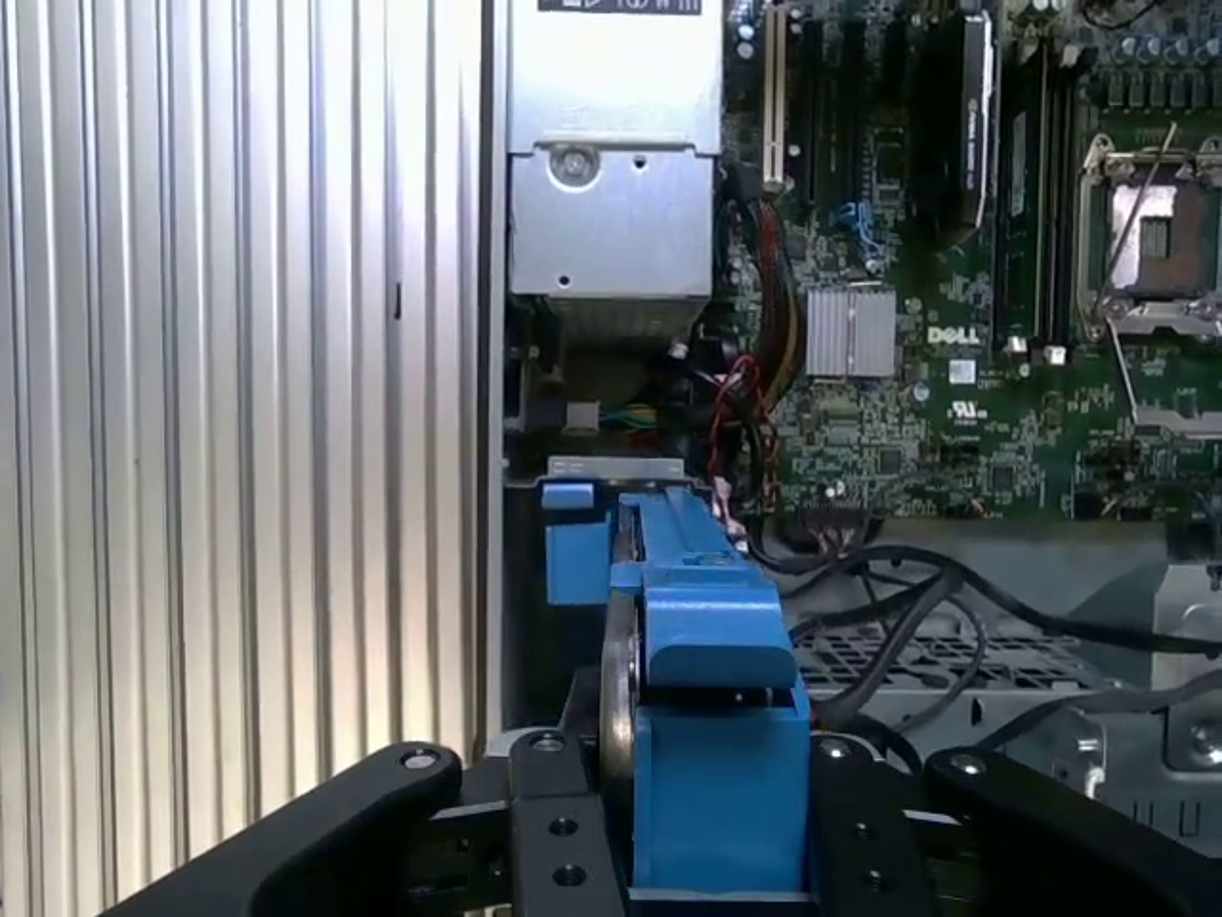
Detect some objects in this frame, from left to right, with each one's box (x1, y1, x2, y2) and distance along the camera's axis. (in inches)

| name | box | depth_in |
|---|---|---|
| black cable | [714, 203, 731, 283] | 14.2 |
| black cable | [747, 518, 832, 575] | 14.9 |
| black cable | [769, 554, 844, 598] | 14.7 |
| green motherboard | [777, 0, 1222, 520] | 14.3 |
| black cable | [789, 577, 936, 644] | 15.2 |
| black cable | [863, 567, 987, 734] | 12.1 |
| black cable | [976, 671, 1222, 751] | 10.7 |
| cpu socket | [1075, 134, 1222, 338] | 14.9 |

